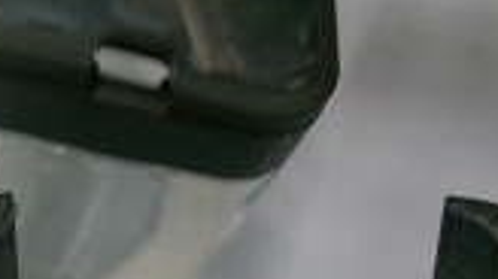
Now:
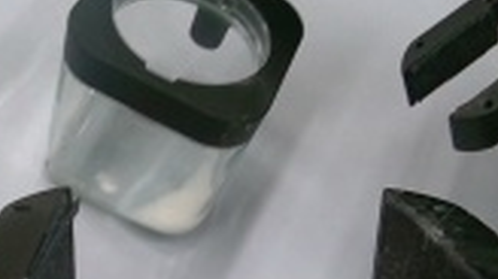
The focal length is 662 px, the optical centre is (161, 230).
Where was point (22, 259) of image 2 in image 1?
on the gripper
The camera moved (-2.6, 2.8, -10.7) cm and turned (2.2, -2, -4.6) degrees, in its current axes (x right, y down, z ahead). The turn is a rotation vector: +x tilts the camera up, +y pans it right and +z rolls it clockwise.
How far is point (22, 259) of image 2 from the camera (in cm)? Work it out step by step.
Same point in image 1: it moves with the camera, so can't triangulate
Depth ≈ 8.7 cm
